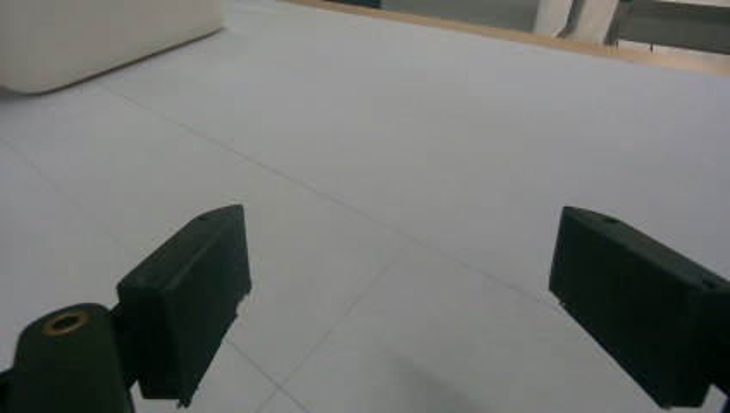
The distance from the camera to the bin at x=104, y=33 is 35 cm.
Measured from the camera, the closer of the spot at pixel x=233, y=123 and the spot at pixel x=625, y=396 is the spot at pixel x=625, y=396.
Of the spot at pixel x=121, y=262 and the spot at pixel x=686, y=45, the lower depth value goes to the spot at pixel x=121, y=262.
